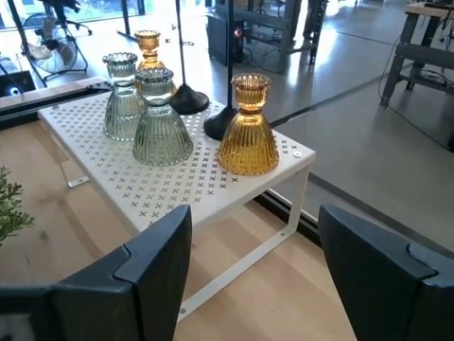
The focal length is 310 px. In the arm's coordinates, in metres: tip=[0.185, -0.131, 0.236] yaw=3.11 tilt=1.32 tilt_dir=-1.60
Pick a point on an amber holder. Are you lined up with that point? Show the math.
Amber holder: at (249, 128)
Spot straight below the gripper: below the image
Error right in the image: about 0.006 m
Error up in the image: about 0.208 m
Image right, in the arm's axes = (cos(yaw), sin(yaw)) = (cos(3.11), sin(3.11)) = (-1.000, 0.032)
Image up, in the arm's axes = (-sin(yaw), cos(yaw)) = (-0.032, -1.000)
Move = error right * image right + error up * image up = 0.006 * (-1.000, 0.032) + 0.208 * (-0.032, -1.000) = (-0.013, -0.208) m
Target = tip + move = (0.185, -0.131) + (-0.013, -0.208) = (0.172, -0.339) m
Length of the move = sqrt((-0.013)^2 + (-0.208)^2) = 0.208 m
Lined up (within 0.02 m)? 0.208 >= 0.02, so no
